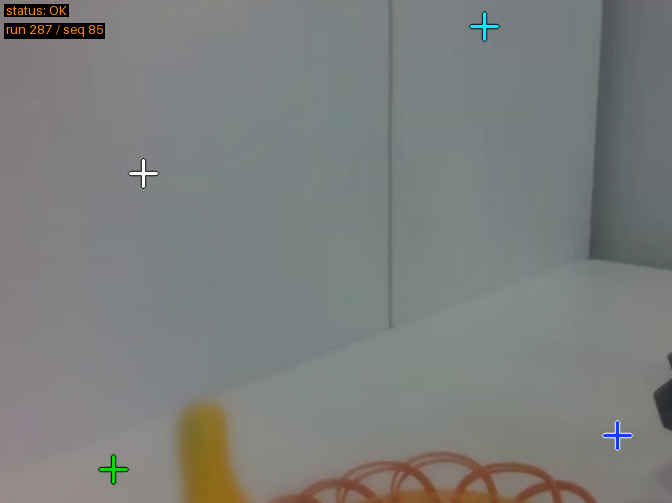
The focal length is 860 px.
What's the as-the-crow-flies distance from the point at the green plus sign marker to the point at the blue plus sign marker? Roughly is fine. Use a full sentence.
Measured point to point, the point at the green plus sign marker and the point at the blue plus sign marker are 30 cm apart.
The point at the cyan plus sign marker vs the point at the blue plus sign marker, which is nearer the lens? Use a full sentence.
Of the point at the cyan plus sign marker and the point at the blue plus sign marker, nearest the camera position is the point at the blue plus sign marker.
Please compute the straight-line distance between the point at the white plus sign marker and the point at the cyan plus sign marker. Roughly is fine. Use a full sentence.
The Euclidean distance from the point at the white plus sign marker to the point at the cyan plus sign marker measures 39 cm.
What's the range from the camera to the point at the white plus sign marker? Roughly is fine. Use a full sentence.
The point at the white plus sign marker is at a depth of 52 cm.
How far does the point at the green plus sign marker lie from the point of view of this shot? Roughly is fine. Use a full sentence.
The distance between the lens and the point at the green plus sign marker is 49 cm.
